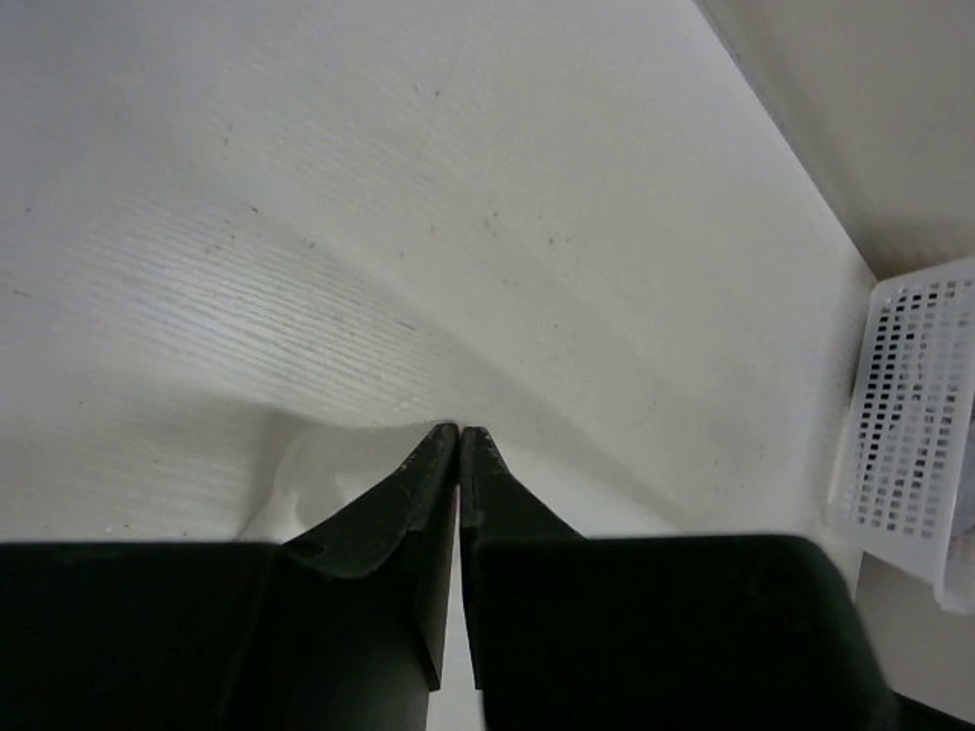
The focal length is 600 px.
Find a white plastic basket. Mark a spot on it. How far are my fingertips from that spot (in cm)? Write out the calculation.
Where the fingertips would meet: pixel (457, 440), depth ≈ 14.9 cm
White plastic basket: pixel (902, 501), depth ≈ 54.0 cm
Ahead = object depth - fingertip depth = 54.0 - 14.9 = 39.1 cm
Right of the fingertips ≈ 39.7 cm
Down from the fingertips ≈ 10.1 cm
Straight-line distance = √(ahead² + right² + down²) = √(39.1² + 39.7² + 10.1²) = 56.6 cm
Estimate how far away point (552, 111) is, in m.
0.297
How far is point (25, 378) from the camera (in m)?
0.168
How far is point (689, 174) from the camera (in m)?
0.384
